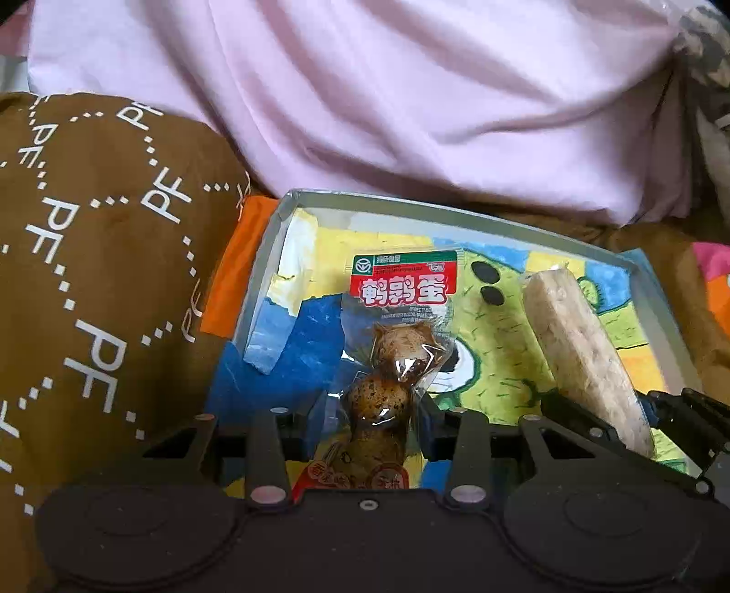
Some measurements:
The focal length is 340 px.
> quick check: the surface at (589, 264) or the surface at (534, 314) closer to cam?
surface at (534, 314)
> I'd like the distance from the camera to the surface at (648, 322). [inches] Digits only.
10.0
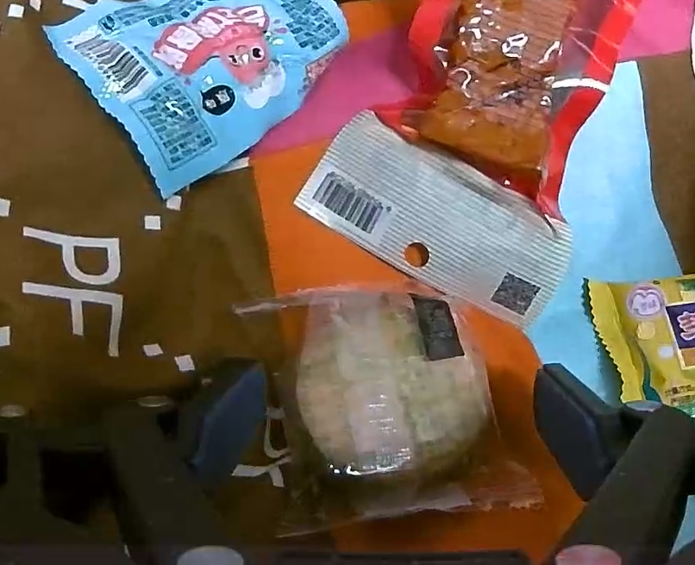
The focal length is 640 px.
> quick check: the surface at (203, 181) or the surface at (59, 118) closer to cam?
surface at (59, 118)
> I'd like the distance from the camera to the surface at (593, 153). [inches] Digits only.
7.8
